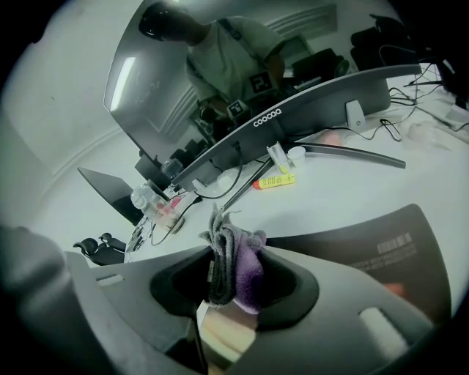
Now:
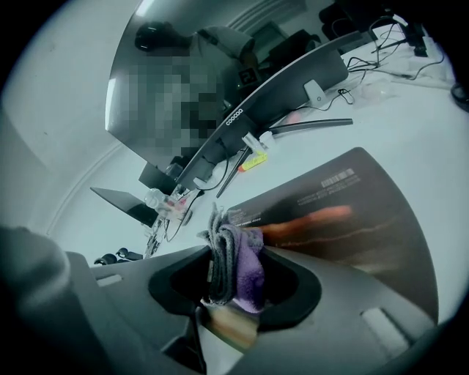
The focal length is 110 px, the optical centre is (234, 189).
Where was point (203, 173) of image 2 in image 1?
[204, 175]
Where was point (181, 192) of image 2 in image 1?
[176, 190]
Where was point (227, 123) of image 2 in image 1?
[255, 124]
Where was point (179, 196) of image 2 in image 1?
[173, 194]
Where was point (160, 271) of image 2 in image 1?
on the gripper
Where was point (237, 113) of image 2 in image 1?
[269, 116]
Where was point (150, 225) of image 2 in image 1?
[135, 223]
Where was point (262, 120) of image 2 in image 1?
[290, 131]
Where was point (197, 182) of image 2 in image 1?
[196, 185]
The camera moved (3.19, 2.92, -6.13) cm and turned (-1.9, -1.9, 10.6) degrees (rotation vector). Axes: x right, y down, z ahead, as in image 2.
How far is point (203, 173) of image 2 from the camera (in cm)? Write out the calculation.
Same point in image 1: (204, 175)
Lens distortion: small
Without the rotation = (204, 175) rotated by (1.9, 1.9, -10.6) degrees = (205, 177)
Parallax in y = 177 − 173 = 4 px, too small to triangulate
Depth by eye ≈ 49.9 cm
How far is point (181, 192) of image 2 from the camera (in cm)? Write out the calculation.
Same point in image 1: (176, 190)
Lens distortion: small
Without the rotation = (176, 190) rotated by (1.9, 1.9, -10.6) degrees = (181, 197)
Parallax in y = 197 − 192 = 5 px, too small to triangulate
Depth by eye ≈ 80.9 cm
